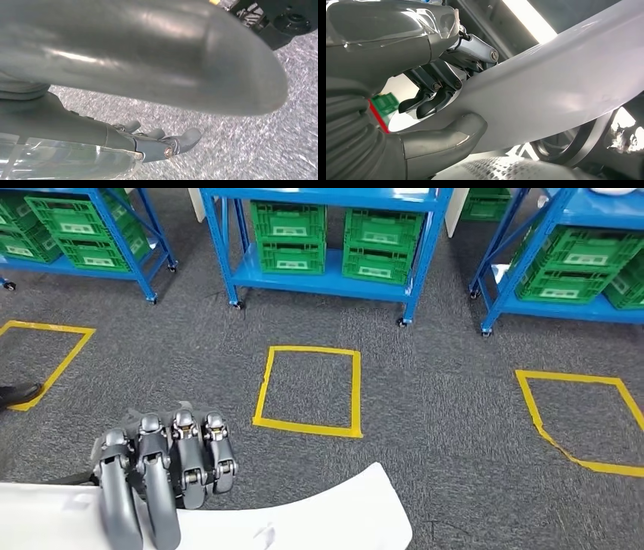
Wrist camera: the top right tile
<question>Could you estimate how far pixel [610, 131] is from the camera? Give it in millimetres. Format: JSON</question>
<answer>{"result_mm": 159}</answer>
